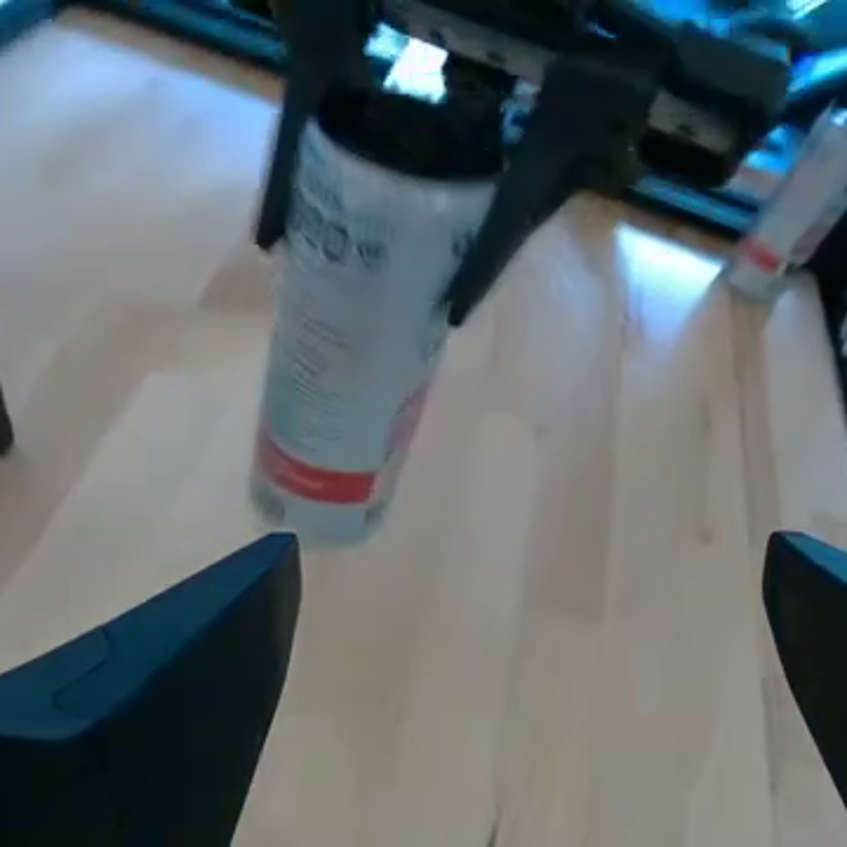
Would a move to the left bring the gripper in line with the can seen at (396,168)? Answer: Yes
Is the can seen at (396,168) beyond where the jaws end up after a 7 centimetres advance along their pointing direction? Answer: Yes
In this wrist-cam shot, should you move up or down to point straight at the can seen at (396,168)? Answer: Up
